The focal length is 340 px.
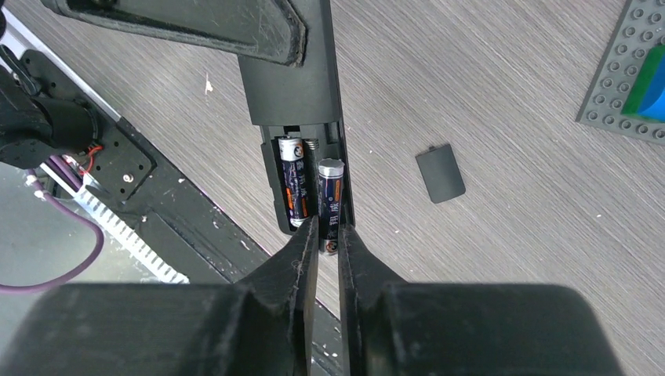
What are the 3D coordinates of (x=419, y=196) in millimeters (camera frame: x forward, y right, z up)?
(375, 94, -8)

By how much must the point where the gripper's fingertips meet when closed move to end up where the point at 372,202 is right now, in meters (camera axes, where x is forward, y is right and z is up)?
(0.233, 0.046, 0.002)

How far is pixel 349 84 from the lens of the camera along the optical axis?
0.363 metres

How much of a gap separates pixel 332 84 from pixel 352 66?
0.251 m

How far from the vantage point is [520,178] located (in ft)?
1.176

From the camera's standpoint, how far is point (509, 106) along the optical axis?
0.347 meters

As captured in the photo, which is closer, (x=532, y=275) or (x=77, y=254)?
(x=532, y=275)

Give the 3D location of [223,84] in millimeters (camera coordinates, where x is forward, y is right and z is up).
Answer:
(380, -125, 118)

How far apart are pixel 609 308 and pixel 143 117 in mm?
573

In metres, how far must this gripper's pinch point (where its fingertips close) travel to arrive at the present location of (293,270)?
0.061

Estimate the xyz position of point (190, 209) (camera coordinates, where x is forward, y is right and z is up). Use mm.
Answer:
(410, -174, -25)

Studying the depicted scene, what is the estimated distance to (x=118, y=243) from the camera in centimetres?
42.9

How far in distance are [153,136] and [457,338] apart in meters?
0.441

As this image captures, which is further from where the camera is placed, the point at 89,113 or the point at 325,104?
the point at 89,113

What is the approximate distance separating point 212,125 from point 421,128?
0.236 m

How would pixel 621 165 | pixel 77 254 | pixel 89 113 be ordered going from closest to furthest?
pixel 621 165
pixel 89 113
pixel 77 254

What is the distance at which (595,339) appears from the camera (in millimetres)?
31

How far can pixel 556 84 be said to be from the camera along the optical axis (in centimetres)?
33.8

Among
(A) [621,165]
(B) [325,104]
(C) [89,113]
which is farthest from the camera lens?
(C) [89,113]

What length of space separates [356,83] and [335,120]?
9.73 inches

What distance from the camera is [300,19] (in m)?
0.116

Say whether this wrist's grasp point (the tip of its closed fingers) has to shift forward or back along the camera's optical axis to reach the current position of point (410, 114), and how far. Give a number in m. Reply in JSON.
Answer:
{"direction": "forward", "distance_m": 0.211}

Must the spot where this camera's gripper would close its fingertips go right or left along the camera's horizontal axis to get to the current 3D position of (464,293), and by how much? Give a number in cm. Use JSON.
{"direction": "right", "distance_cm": 1.6}

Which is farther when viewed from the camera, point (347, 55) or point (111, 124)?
point (111, 124)

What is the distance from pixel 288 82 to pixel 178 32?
41 mm

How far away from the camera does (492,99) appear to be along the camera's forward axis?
34.8cm

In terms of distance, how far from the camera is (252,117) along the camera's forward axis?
140 mm
